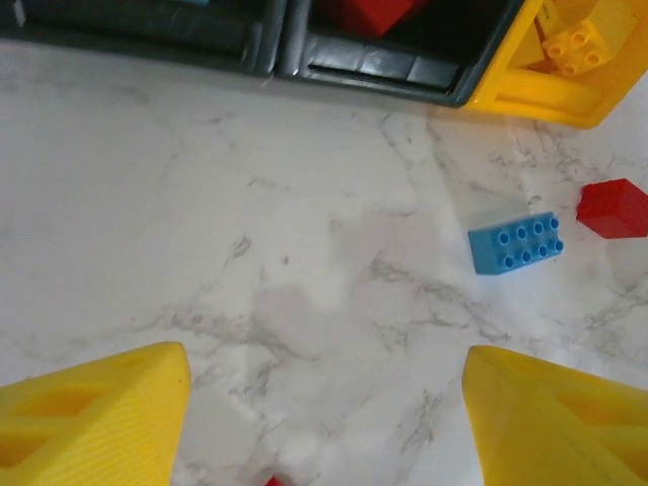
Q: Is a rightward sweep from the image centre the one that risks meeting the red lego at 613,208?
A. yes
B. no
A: A.
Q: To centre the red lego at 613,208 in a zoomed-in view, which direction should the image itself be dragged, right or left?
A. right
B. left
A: B.
